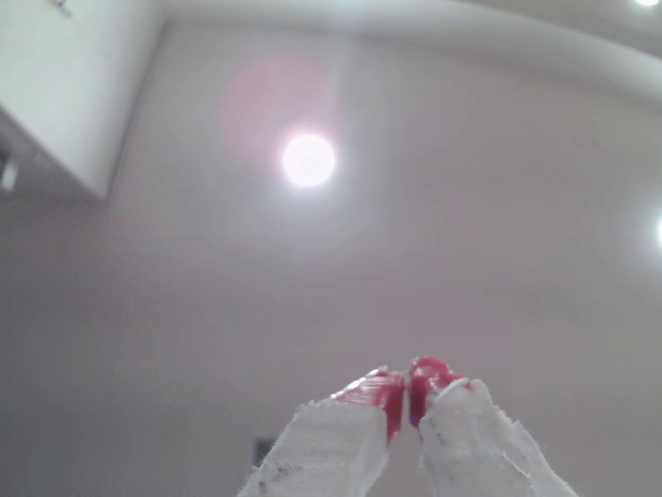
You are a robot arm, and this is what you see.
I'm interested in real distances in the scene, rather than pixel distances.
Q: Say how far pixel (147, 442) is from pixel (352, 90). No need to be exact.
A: 86 centimetres
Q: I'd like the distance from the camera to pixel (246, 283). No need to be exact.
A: 111 centimetres
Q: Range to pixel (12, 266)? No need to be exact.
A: 111 centimetres
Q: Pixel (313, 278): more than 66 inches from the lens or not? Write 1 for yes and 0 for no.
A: 0
